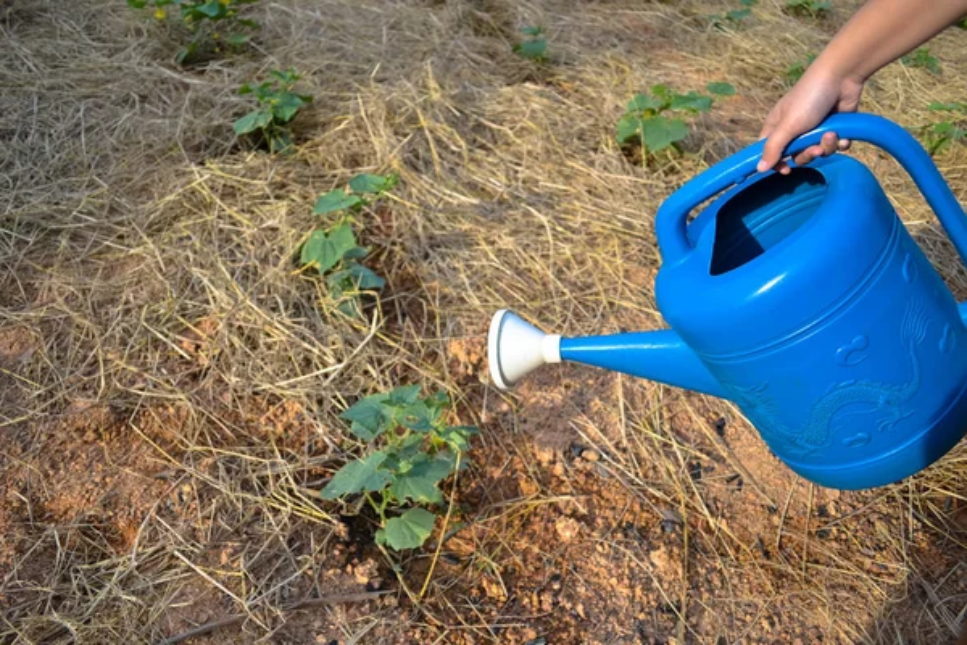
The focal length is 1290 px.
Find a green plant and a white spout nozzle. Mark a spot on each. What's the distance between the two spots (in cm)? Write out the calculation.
Green plant: at (402, 461), depth ~ 146.3 cm
White spout nozzle: at (518, 349), depth ~ 137.6 cm
Gap in the image plane ~ 18.3 cm
Depth gap = 146.3 - 137.6 = 8.7 cm
Distance = sqrt(gap in the image plane**2 + depth gap**2) = sqrt(18.3**2 + 8.7**2) = 20.3 cm
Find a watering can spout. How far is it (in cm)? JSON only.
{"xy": [595, 352], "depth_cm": 134.1}
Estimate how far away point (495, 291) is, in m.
1.84
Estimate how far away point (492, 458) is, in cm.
163.2
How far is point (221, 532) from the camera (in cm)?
151.1
